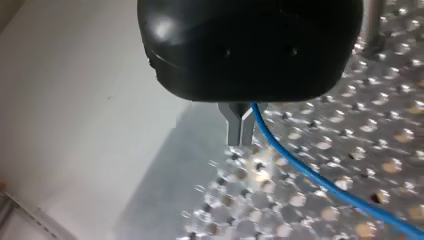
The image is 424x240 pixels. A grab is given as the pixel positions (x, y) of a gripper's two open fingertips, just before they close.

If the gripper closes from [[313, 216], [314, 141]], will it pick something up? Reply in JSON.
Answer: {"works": false, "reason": "slips"}

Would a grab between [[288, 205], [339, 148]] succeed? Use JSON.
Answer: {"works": true}

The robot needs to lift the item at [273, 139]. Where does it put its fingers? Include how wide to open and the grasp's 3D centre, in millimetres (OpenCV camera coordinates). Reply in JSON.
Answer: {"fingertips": [[304, 197], [331, 161]], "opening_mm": 28, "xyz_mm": [62, 30, 186]}

